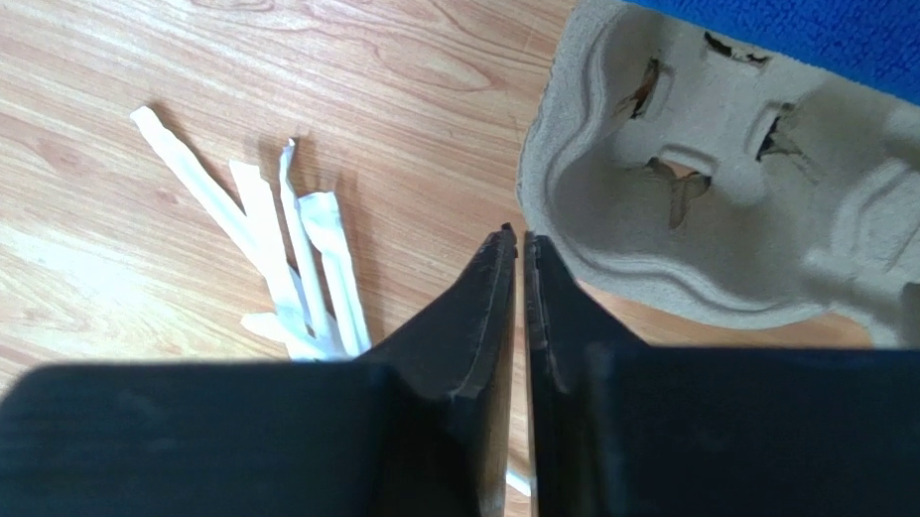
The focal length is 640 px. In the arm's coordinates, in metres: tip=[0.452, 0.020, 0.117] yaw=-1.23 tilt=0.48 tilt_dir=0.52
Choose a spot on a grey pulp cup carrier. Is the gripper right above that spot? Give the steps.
Grey pulp cup carrier: pixel (786, 219)
Spot straight below the gripper: (530, 178)
Error right in the picture ≈ 0.079 m
Error up in the picture ≈ -0.020 m
Picture right, in the arm's axes = (cos(yaw), sin(yaw)) = (cos(-1.23), sin(-1.23)) = (0.334, -0.942)
Picture up, in the arm's axes = (-sin(yaw), cos(yaw)) = (0.942, 0.334)
Move = error right · picture right + error up · picture up = 0.079 · (0.334, -0.942) + (-0.020) · (0.942, 0.334) = (0.008, -0.081) m
Target = tip + move = (0.452, 0.020) + (0.008, -0.081) = (0.460, -0.061) m
Length of the move = √(0.008² + (-0.081)²) = 0.081 m
Lined up (within 0.02 m)? 0.081 ≥ 0.02, so no
